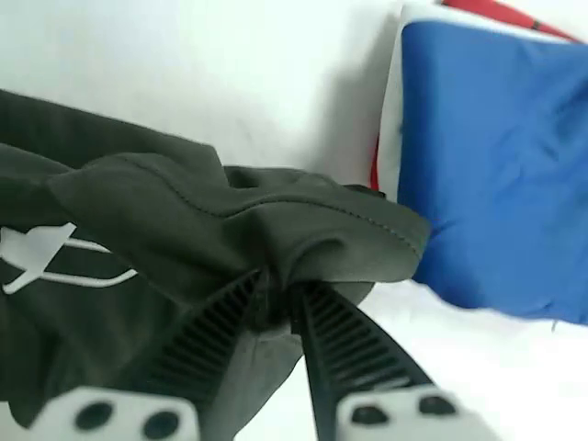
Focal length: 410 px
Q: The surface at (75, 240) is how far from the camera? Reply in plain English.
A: The depth of the surface at (75, 240) is 207 mm.
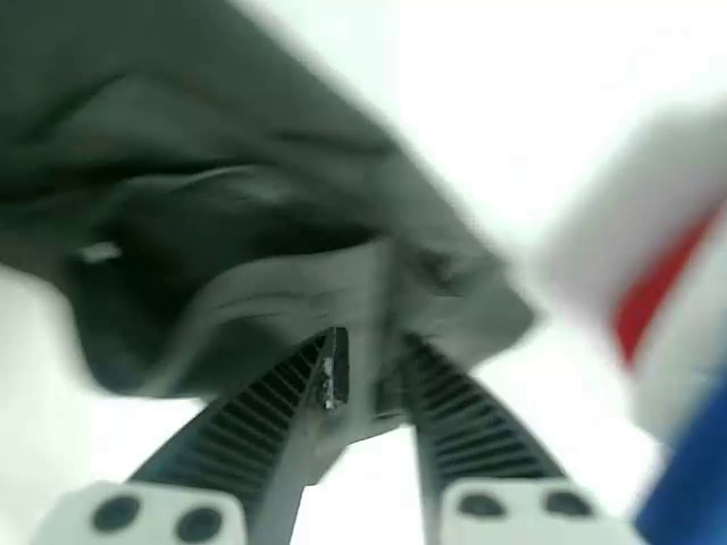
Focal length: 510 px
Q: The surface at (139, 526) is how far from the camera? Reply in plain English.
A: The depth of the surface at (139, 526) is 69 mm.
